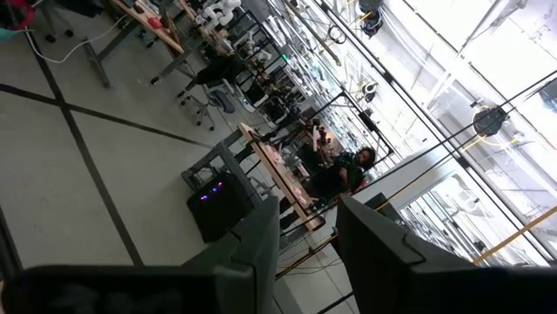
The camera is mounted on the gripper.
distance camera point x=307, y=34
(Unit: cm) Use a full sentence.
Point x=307, y=34 is at a depth of 444.5 cm.
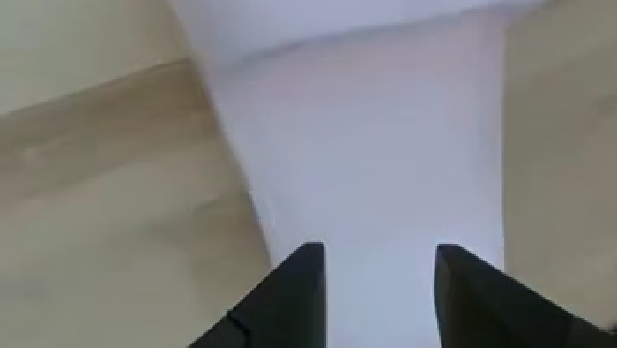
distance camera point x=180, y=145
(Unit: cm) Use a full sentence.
Point x=180, y=145 is at a depth of 17.5 cm.
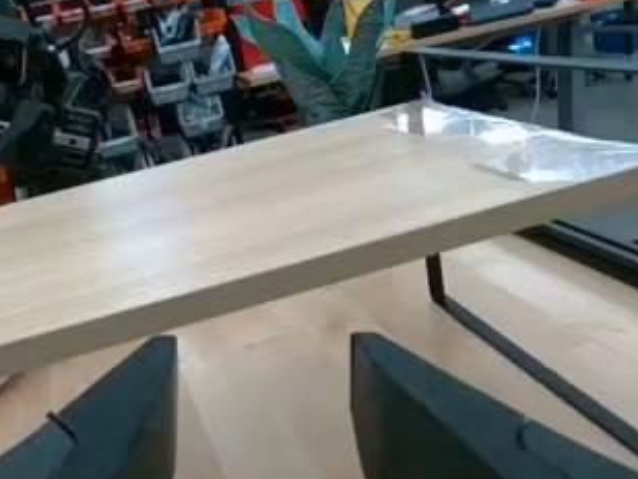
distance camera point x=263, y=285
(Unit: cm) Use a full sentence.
Point x=263, y=285 is at a depth of 23.5 cm.
